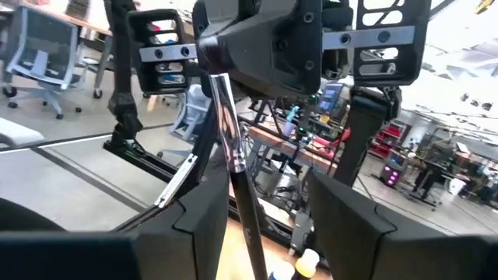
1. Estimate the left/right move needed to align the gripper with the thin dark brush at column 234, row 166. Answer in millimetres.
16 millimetres to the left
